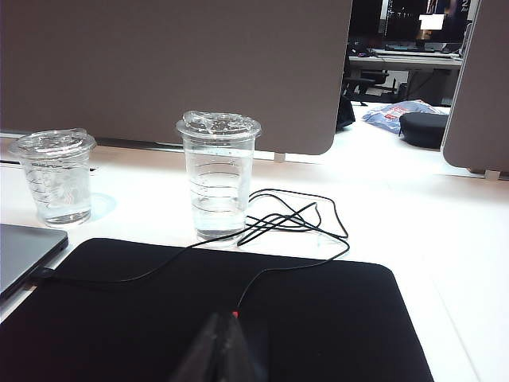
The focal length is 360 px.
(1) Along the gripper's pointing direction, would the laptop lie beyond a 5 in advance? Answer in JSON.
Solution: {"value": true}
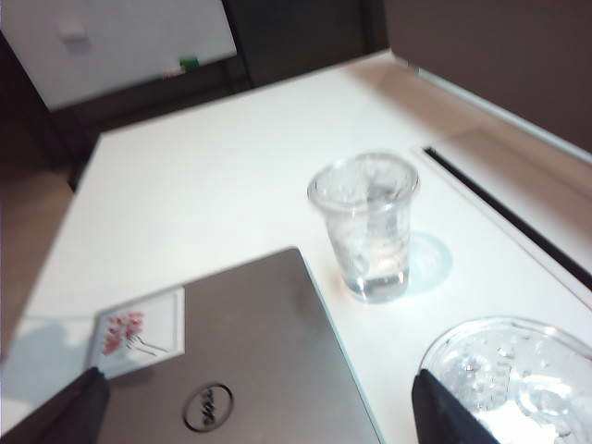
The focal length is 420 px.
(2) Along the gripper's pointing direction, would the laptop at x=260, y=375 lie beyond a 4 in advance? Answer in JSON.
Solution: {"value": true}
